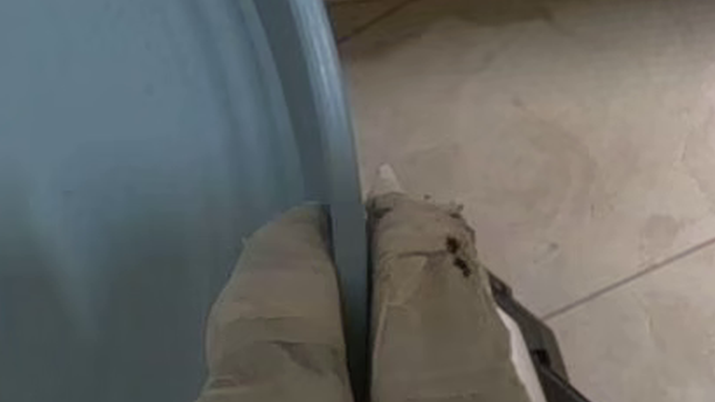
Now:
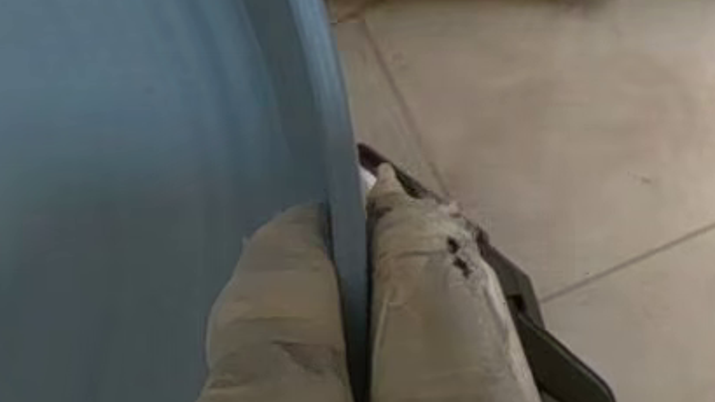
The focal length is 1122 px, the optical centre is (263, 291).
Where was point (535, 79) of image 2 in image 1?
[441, 144]
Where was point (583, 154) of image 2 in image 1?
[487, 217]
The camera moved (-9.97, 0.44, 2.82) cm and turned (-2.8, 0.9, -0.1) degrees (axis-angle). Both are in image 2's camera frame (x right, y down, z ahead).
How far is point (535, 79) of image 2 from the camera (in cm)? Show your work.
In image 1: (441, 144)
Lens distortion: small
Corrected for the turn = (441, 144) rotated by (2.8, -0.9, 0.1) degrees = (425, 89)
Disparity in x = 425 - 535 = -110 px
Pixels from centre = 425 - 263 = 162 px
Depth = (focal length * move right - pixels from centre * move ahead) / disparity = (1122 * (-9.97) - 162 * 2.82) / (-110) = (-11186.34 - 456.84) / (-110) = -11643.18 / (-110) = 105.8 cm
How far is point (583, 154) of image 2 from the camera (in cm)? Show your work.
In image 1: (487, 217)
Lens distortion: small
Corrected for the turn = (487, 217) rotated by (2.8, -0.9, 0.1) degrees = (470, 162)
Disparity in x = 470 - 583 = -113 px
Pixels from centre = 470 - 263 = 207 px
Depth = (focal length * move right - pixels from centre * move ahead) / disparity = (1122 * (-9.97) - 207 * 2.82) / (-113) = (-11186.34 - 583.74) / (-113) = -11770.08 / (-113) = 104.2 cm
